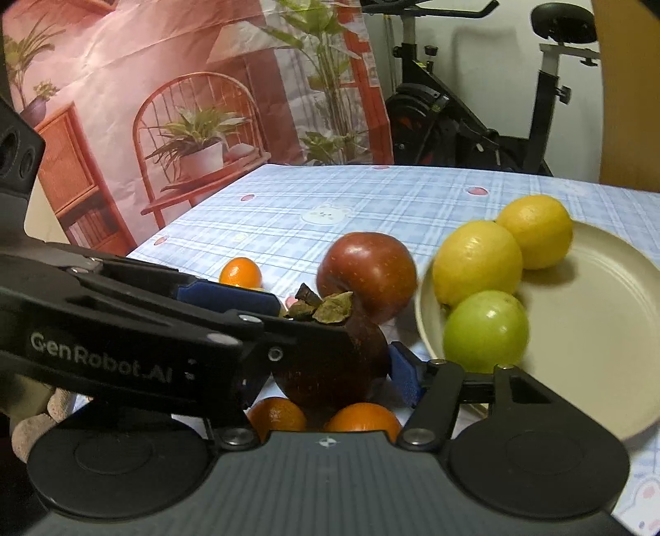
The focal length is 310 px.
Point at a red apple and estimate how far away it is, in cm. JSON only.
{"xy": [372, 265], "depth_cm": 17.4}
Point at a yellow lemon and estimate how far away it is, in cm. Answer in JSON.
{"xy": [479, 257], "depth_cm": 16.0}
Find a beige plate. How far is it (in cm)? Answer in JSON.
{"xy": [567, 354], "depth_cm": 13.9}
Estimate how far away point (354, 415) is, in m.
0.110
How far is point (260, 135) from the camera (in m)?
0.929
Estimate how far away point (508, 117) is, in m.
0.999
